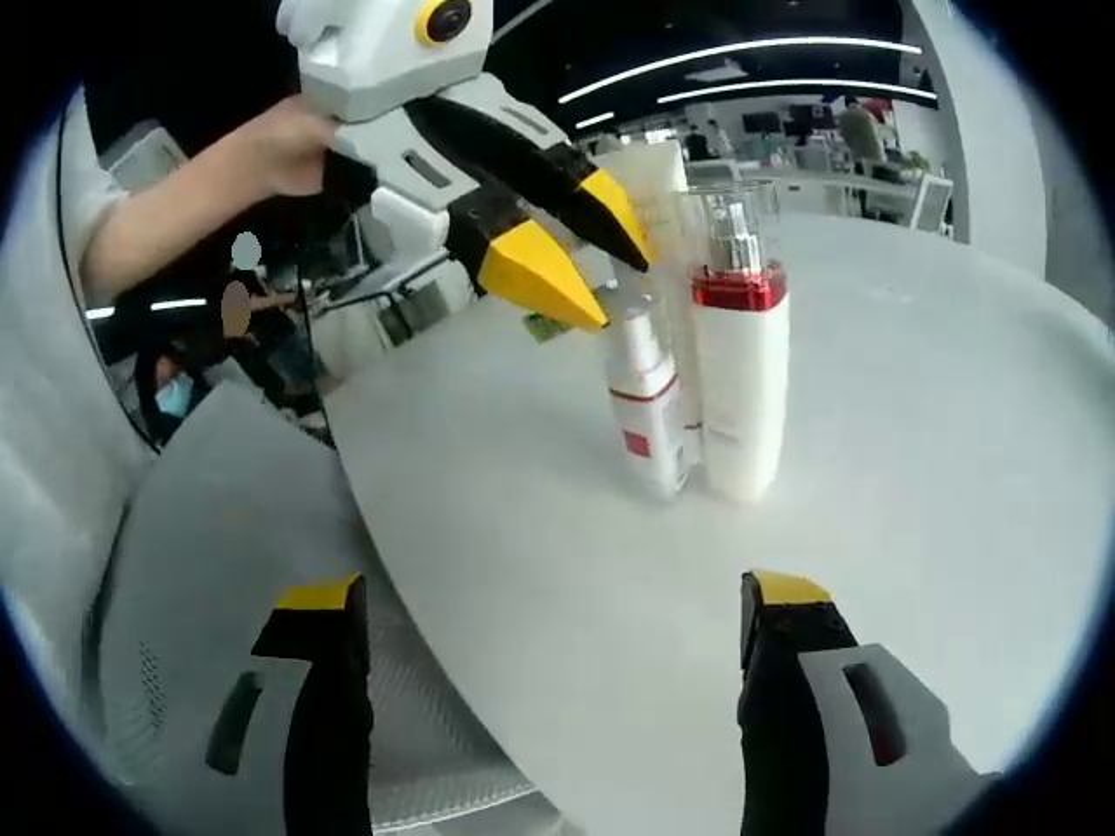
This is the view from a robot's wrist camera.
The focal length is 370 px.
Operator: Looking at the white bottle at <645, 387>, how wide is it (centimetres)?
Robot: 3.2 centimetres
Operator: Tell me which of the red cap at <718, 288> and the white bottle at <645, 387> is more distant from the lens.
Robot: the white bottle
